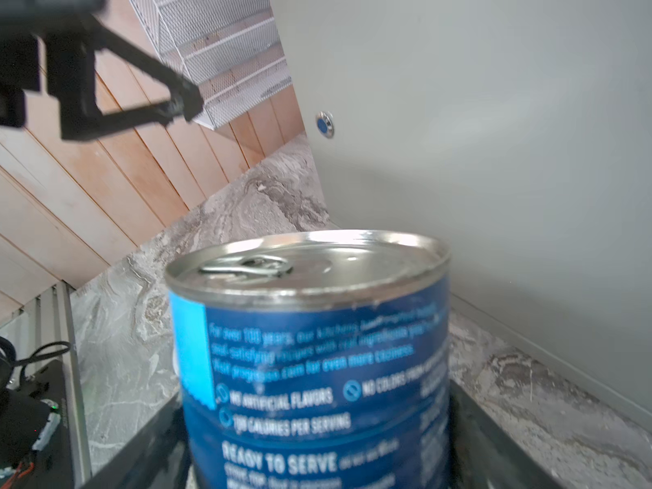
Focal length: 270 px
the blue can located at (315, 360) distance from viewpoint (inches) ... 2.0
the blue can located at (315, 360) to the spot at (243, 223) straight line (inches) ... 19.3
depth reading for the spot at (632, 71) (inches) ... 4.6
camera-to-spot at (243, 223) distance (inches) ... 20.2
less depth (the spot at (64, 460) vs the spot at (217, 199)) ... spot at (64, 460)
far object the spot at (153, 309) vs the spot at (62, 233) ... spot at (62, 233)
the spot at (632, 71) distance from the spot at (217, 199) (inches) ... 23.7
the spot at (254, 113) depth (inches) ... 26.7
